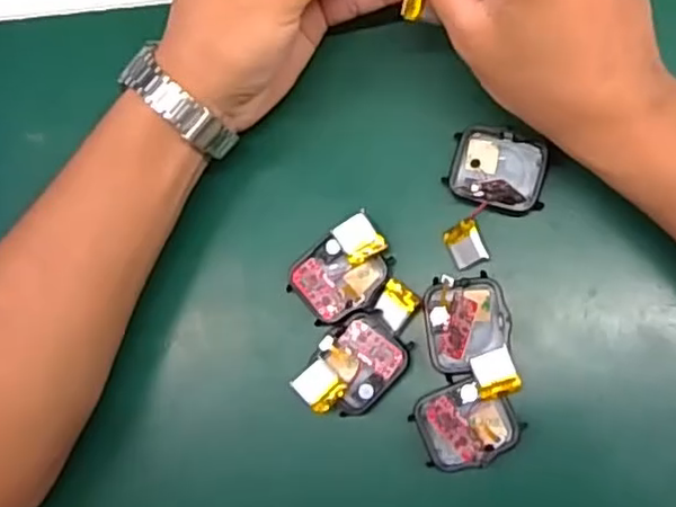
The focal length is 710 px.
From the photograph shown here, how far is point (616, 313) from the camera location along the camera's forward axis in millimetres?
326

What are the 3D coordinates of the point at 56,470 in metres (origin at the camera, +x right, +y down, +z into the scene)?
(-0.137, 0.107, 0.353)

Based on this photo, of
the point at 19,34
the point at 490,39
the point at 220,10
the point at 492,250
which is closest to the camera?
the point at 490,39

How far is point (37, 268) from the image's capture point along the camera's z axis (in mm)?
322

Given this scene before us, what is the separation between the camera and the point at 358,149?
14.35 inches

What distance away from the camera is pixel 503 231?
0.34 metres

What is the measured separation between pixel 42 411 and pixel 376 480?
15.7 centimetres

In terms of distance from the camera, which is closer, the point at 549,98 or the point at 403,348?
the point at 549,98

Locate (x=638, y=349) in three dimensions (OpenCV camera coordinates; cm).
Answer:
(13.9, 4.4, 32.0)

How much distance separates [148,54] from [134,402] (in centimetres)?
16.9

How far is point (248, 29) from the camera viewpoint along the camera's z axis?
1.016 ft

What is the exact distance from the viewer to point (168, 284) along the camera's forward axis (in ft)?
1.20

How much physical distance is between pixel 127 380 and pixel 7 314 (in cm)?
7.2

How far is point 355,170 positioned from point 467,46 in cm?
9.5

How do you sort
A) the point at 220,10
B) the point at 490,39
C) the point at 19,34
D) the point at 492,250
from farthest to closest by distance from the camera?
the point at 19,34
the point at 492,250
the point at 220,10
the point at 490,39

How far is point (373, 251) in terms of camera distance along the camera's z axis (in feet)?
1.11

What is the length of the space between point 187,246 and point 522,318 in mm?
170

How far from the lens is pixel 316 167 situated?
365mm

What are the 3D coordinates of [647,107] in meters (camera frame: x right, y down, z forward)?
(0.120, -0.057, 0.272)

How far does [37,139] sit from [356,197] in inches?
7.06

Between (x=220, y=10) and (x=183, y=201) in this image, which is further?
(x=183, y=201)

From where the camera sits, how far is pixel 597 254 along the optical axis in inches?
13.03

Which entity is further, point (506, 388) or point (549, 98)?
point (506, 388)
